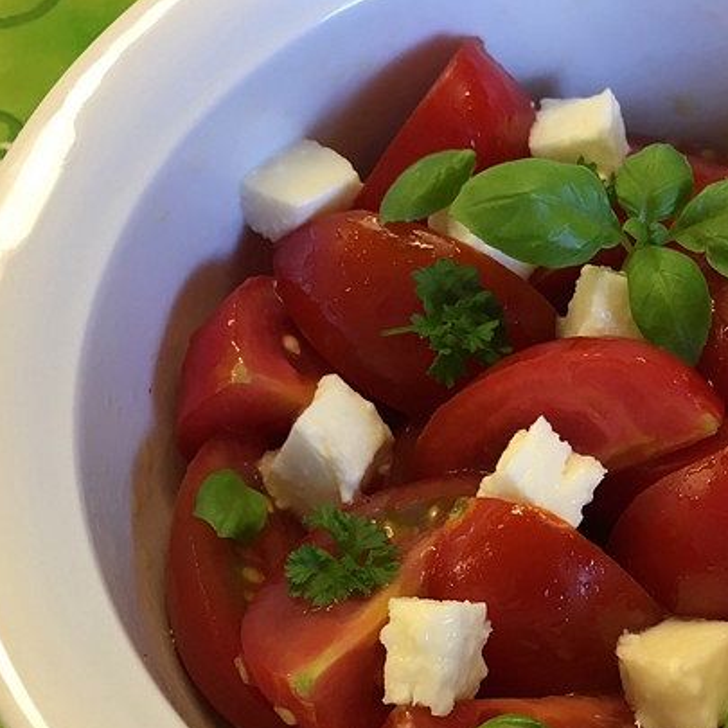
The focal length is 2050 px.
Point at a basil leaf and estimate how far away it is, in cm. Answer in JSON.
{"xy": [540, 213], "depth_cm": 30.2}
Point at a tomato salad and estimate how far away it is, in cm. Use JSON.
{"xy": [642, 507], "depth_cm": 29.7}
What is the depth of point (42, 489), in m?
0.28
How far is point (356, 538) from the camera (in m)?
0.29
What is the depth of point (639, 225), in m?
0.31
